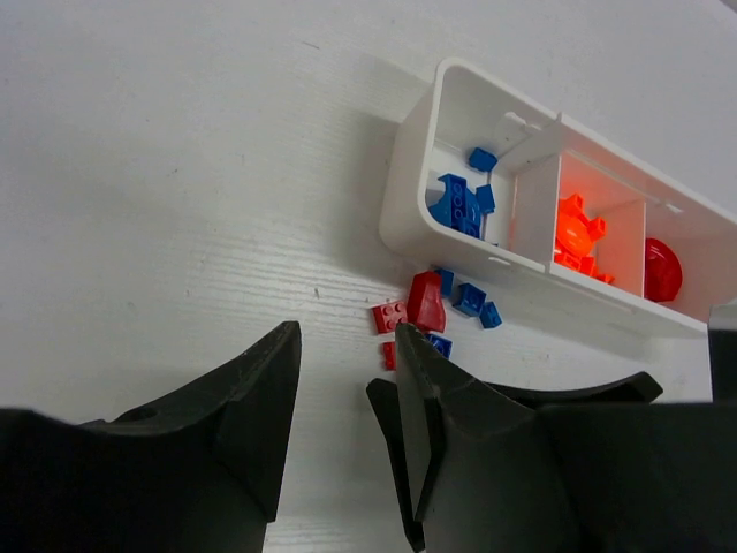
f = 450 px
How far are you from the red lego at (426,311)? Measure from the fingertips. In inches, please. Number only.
4.4
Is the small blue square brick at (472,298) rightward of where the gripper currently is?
yes
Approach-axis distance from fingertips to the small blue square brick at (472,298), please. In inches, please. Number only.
3.4
